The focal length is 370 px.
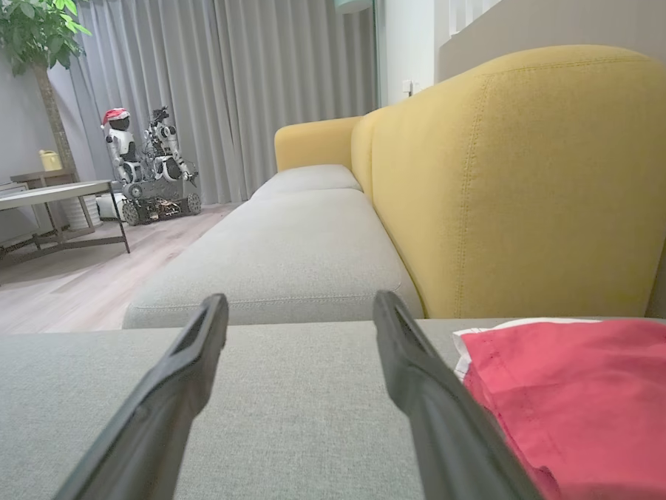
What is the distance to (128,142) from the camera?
3438 mm

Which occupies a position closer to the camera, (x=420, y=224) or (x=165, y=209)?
(x=420, y=224)

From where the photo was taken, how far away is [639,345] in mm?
251

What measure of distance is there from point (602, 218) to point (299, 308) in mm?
452

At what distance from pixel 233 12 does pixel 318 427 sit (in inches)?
156.67

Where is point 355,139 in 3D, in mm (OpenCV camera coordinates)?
(140, -702, 2404)

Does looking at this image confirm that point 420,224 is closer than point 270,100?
Yes

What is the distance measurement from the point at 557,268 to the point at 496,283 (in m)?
0.08

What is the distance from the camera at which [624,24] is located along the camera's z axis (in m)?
0.63

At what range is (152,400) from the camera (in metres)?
0.07

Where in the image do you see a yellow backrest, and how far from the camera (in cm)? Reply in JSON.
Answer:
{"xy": [524, 179], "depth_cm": 51.0}

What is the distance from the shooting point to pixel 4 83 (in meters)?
2.56

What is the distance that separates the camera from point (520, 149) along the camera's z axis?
501 mm

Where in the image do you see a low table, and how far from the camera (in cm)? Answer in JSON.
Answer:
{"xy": [43, 200], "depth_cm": 185.0}

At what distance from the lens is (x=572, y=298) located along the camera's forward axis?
0.56 m

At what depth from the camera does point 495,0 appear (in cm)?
158.6

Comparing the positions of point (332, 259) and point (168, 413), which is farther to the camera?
point (332, 259)

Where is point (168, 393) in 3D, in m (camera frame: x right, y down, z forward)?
(-0.034, 0.030, 0.070)

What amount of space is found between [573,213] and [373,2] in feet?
11.61
